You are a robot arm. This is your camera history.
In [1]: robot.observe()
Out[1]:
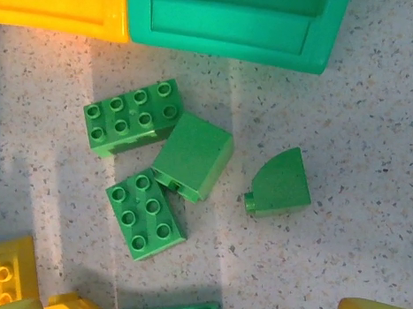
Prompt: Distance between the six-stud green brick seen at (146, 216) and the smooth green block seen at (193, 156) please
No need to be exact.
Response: ~46 millimetres

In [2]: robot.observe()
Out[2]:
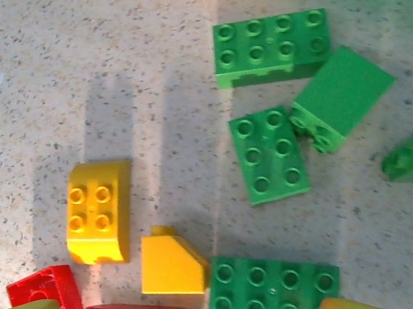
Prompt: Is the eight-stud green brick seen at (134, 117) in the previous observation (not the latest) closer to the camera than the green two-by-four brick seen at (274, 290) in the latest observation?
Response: no

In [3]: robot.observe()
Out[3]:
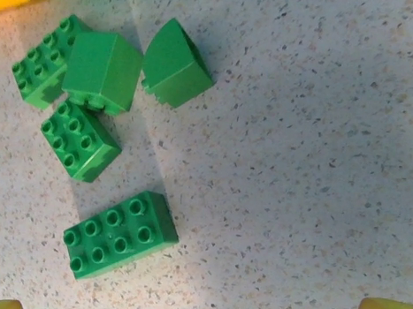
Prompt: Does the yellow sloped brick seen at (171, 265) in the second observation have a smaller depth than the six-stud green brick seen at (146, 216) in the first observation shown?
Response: yes

